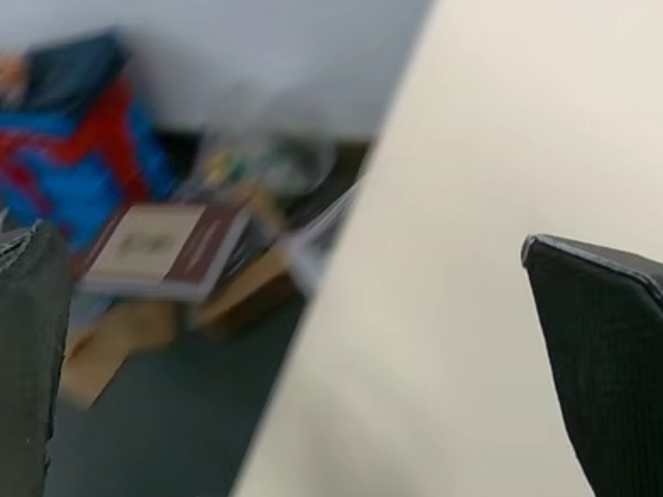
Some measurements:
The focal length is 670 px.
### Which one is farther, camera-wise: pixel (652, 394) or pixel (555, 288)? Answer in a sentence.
Between pixel (652, 394) and pixel (555, 288), the object deeper in the scene is pixel (555, 288).

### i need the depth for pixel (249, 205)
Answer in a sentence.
The distance between the lens and pixel (249, 205) is 89.8 centimetres.

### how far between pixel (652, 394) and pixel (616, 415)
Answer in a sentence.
A string stretched from pixel (652, 394) to pixel (616, 415) would measure 0.8 centimetres.

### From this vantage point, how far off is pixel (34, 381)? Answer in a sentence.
The scene depth at pixel (34, 381) is 7.6 centimetres.

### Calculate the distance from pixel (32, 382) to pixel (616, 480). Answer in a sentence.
The distance separating pixel (32, 382) and pixel (616, 480) is roughly 7.1 centimetres.

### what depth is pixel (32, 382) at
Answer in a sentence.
Seen from the camera, pixel (32, 382) lies at a depth of 7.6 centimetres.

